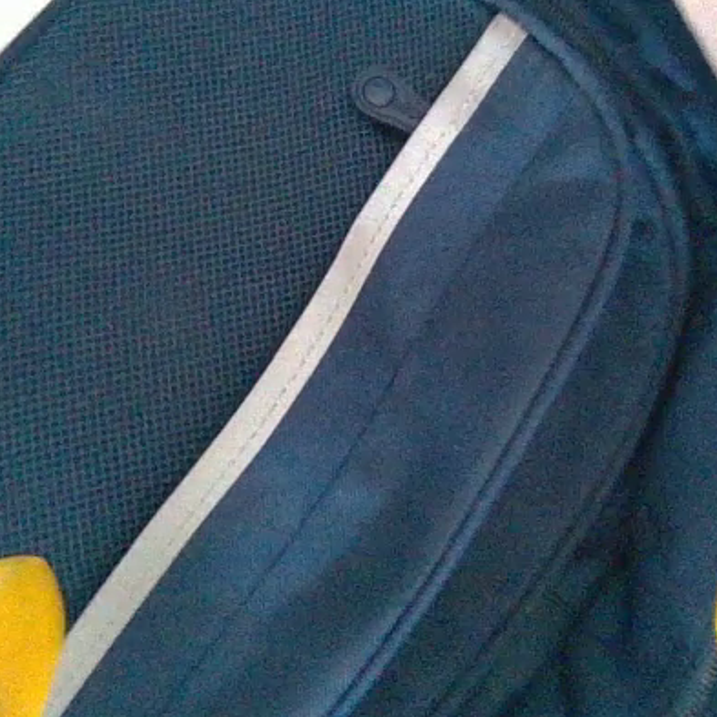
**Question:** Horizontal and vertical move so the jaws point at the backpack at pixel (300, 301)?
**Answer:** 0.8 inches left, then 0.1 inches up

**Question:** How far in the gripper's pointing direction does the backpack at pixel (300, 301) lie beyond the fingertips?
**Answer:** About 3.3 inches

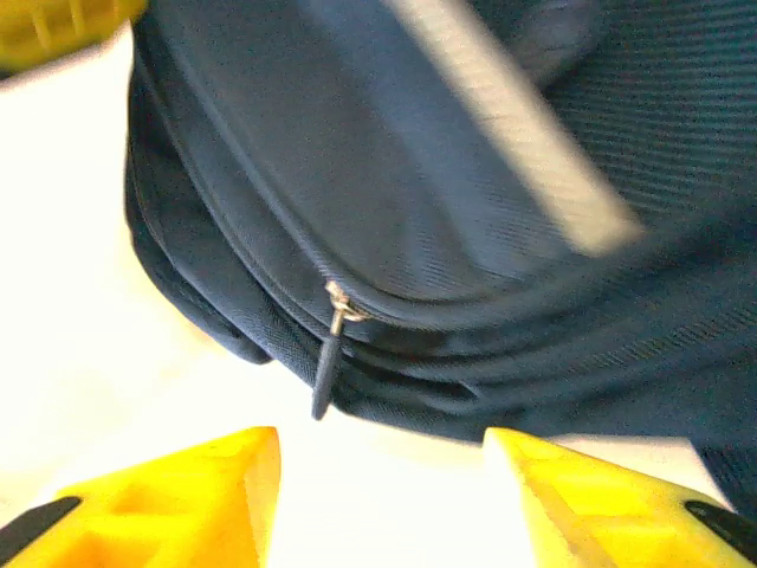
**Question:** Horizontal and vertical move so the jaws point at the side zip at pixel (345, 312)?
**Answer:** 0.4 inches left, then 0.1 inches up

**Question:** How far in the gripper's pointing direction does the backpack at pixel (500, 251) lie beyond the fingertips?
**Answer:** About 1.3 inches

